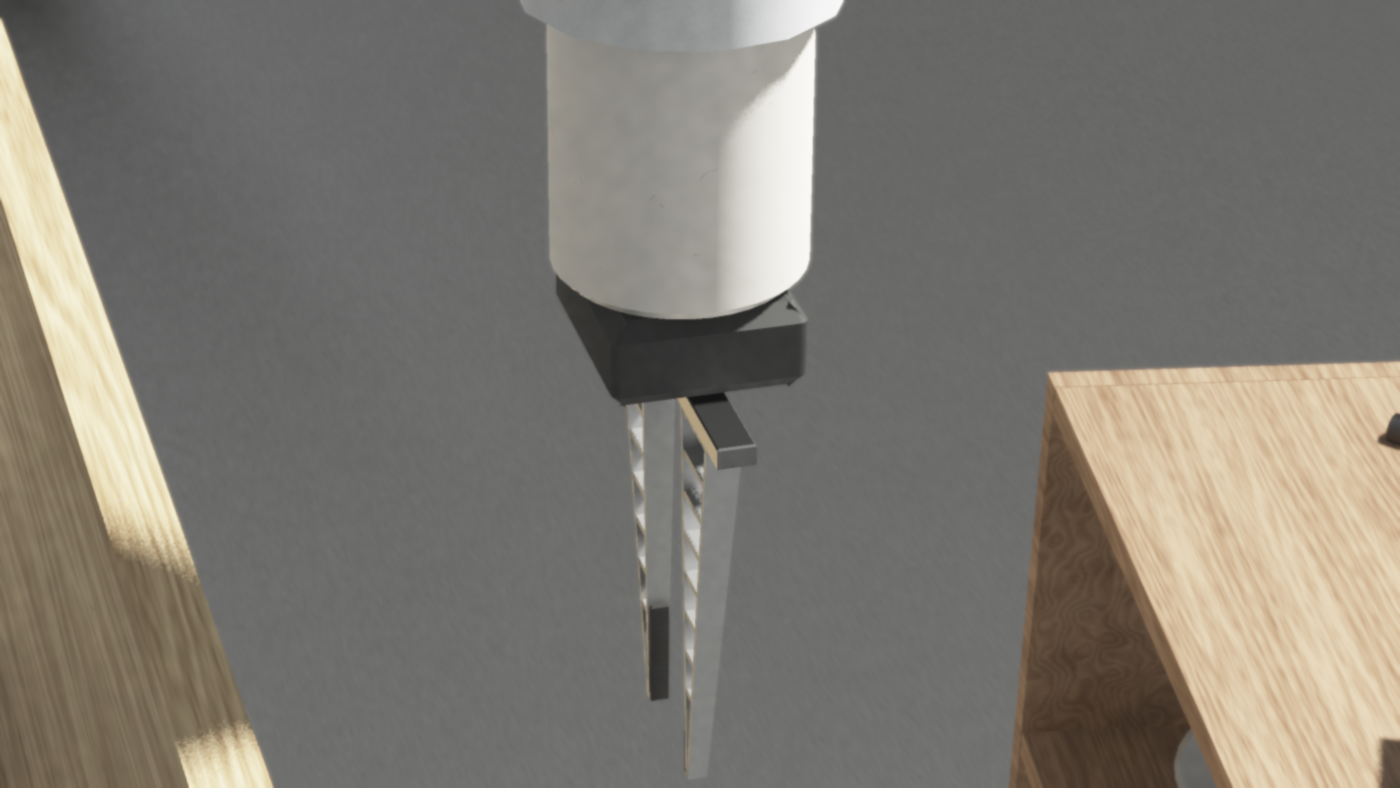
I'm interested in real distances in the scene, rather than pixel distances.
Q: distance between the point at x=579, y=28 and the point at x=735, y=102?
Approximately 0.04 metres.
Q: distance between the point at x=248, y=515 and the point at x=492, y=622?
Approximately 0.28 metres.
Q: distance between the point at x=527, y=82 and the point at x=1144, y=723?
Approximately 2.28 metres.
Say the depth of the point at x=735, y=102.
Approximately 0.87 metres.
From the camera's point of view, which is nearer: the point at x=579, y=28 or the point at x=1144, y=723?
The point at x=579, y=28.
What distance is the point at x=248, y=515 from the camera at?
Approximately 3.17 metres.
